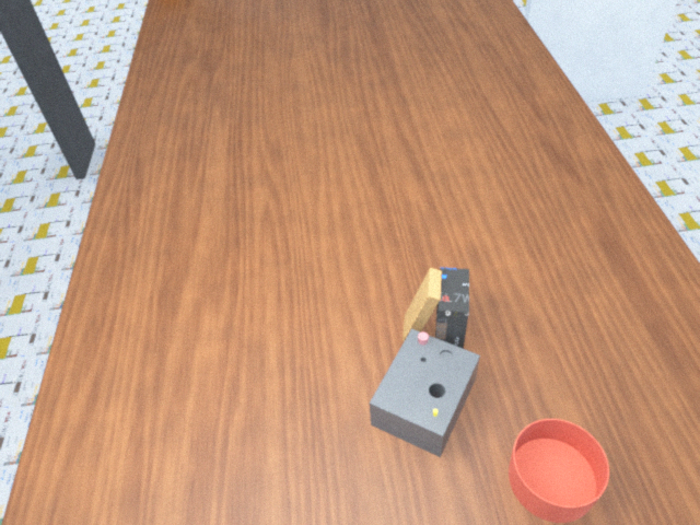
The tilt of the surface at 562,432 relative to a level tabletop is 88°.
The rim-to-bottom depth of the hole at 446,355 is 0.4 cm.
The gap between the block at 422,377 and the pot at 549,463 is 7.5 cm.
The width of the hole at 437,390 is 2.0 cm.
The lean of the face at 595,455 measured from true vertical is 1°.
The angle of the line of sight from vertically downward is 43°.
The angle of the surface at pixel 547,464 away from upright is 90°.
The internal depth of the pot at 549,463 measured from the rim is 4.5 cm.
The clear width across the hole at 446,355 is 1.7 cm.
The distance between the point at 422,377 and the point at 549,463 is 17.8 cm.
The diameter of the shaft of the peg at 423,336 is 1.3 cm.
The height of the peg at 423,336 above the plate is 1.0 cm.
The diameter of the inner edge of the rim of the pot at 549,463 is 9.9 cm.
